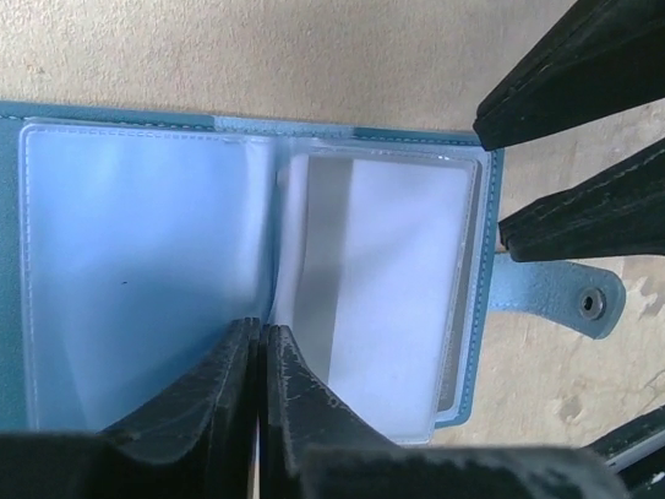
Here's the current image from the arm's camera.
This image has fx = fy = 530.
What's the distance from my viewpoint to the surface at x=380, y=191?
About 6.0 in.

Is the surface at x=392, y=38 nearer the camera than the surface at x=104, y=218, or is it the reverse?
The surface at x=104, y=218.

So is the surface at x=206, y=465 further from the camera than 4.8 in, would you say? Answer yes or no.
No.

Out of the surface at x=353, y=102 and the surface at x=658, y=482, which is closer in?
The surface at x=353, y=102.

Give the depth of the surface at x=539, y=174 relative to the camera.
About 7.8 in.

